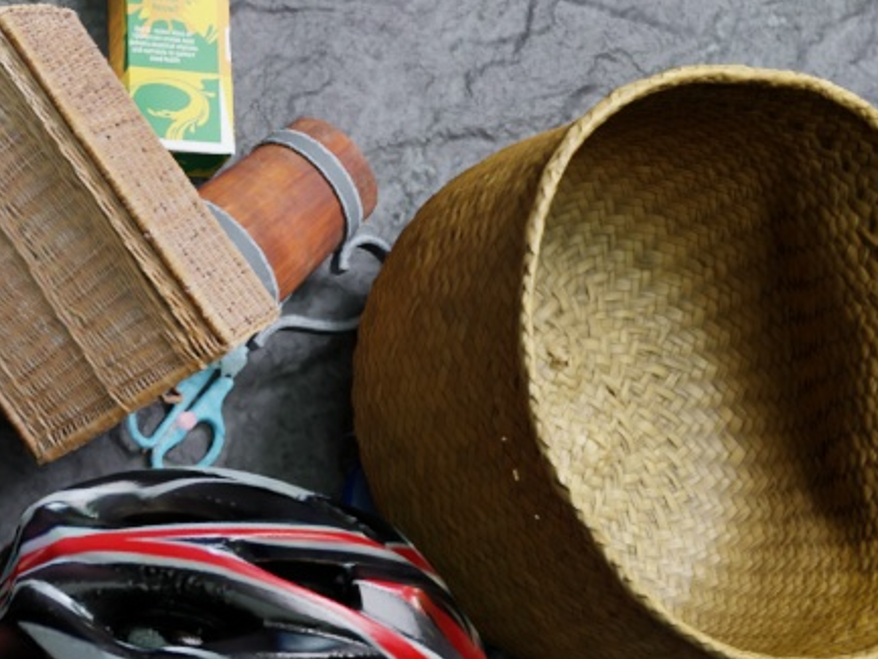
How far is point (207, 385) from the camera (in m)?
0.992
